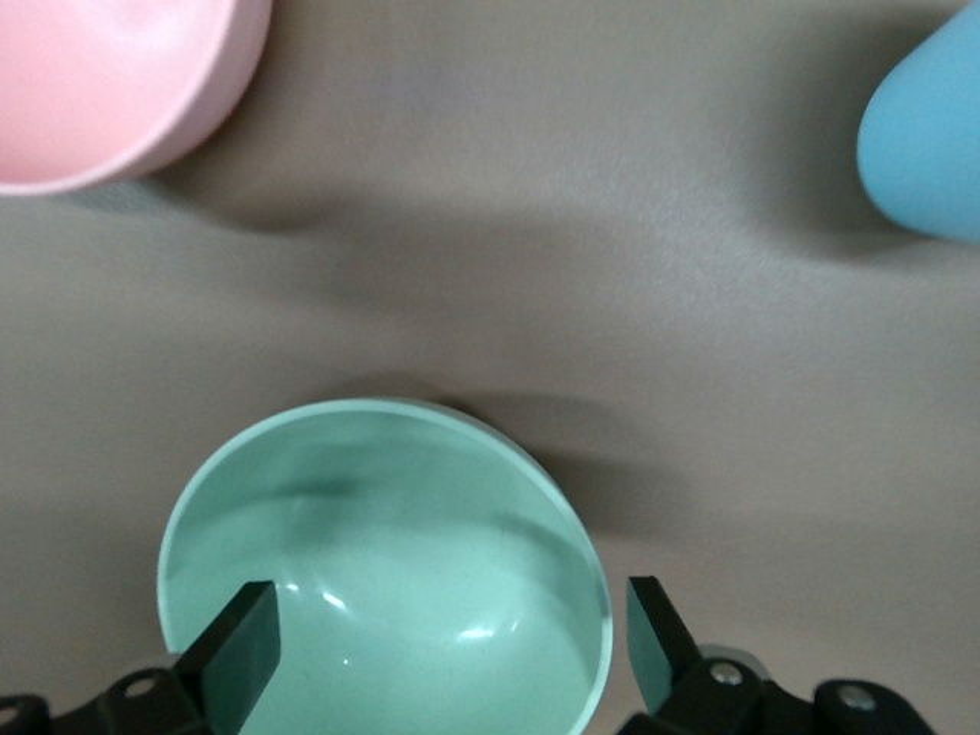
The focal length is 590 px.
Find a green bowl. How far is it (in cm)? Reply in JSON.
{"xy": [434, 567], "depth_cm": 21.8}
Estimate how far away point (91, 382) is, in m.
0.230
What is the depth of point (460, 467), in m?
0.207
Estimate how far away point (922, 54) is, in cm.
14.3
